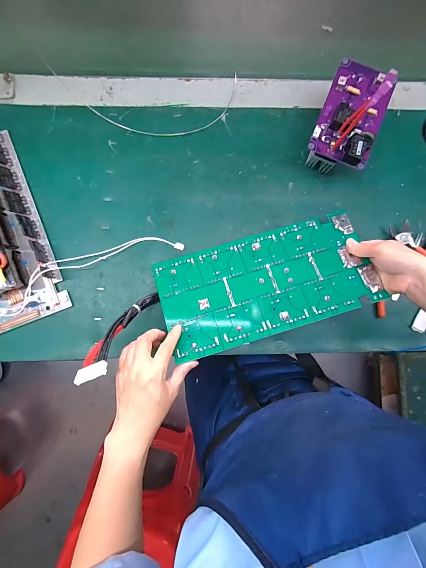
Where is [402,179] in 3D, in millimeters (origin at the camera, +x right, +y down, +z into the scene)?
(312, -171, 445)

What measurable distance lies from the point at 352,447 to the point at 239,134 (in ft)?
1.42

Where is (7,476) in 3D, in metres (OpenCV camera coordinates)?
(-0.756, 0.709, 0.995)

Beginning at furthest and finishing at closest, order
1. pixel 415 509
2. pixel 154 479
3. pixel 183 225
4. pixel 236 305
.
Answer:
pixel 154 479 > pixel 183 225 > pixel 236 305 > pixel 415 509

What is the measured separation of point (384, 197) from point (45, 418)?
1431 millimetres

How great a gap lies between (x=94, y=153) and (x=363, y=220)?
44.4 centimetres

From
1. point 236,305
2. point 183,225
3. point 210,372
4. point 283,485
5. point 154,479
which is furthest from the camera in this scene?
point 154,479

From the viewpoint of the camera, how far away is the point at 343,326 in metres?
0.43

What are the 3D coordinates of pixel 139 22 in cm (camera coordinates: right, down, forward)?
(-12.4, -43.9, 45.4)

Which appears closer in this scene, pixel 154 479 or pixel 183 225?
pixel 183 225

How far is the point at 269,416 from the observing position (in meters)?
0.29

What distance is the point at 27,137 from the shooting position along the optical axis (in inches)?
16.62

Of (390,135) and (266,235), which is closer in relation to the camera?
(266,235)

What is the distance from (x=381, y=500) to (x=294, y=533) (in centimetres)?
5.7

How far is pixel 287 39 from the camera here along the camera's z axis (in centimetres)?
44.9

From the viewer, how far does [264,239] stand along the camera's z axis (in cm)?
38.4

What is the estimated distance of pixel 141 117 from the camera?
0.43 m

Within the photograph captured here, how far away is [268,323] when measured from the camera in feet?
1.13

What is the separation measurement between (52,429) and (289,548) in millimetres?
1363

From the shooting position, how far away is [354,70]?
37.7 cm

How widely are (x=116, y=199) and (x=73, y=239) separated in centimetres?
9.0

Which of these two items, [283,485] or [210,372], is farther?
[210,372]

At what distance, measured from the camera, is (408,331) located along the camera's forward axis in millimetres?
432
